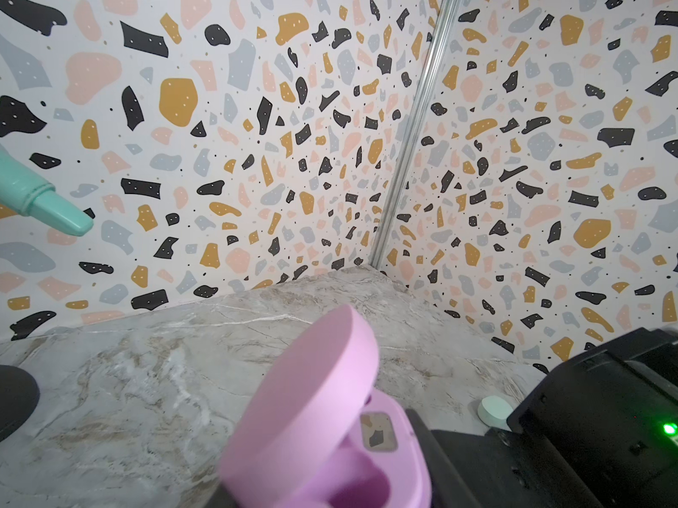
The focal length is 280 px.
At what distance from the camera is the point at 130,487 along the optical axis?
27.1 cm

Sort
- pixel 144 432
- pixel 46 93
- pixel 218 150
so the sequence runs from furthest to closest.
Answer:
pixel 218 150, pixel 46 93, pixel 144 432

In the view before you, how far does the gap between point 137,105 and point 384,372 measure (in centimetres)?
54.9

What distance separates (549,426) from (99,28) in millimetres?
564

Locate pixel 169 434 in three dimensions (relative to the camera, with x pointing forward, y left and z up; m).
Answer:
(0.324, 0.198, -0.198)

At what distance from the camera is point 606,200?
23.43 inches

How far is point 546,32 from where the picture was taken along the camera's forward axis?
634 millimetres

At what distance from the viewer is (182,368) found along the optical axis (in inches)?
16.11

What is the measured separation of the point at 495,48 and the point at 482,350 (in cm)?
67.2

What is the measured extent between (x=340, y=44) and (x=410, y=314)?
585mm

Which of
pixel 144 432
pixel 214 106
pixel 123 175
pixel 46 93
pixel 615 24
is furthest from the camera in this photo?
pixel 615 24

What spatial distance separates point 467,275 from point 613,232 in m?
0.312

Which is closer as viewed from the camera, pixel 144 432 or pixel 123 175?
pixel 144 432

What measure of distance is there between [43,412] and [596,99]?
101.5cm

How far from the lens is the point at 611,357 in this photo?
0.466 ft

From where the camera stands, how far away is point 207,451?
31.7cm

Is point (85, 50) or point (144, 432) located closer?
point (144, 432)

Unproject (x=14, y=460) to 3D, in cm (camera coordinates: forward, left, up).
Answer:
(26.7, 31.7, -18.8)

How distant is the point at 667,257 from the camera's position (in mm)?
550

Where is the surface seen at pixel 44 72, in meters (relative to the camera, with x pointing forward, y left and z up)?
(0.334, 0.340, 0.197)

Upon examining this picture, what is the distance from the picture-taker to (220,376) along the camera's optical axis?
414 mm

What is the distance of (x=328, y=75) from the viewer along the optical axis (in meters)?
0.594

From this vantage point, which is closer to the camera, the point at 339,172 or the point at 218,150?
the point at 218,150
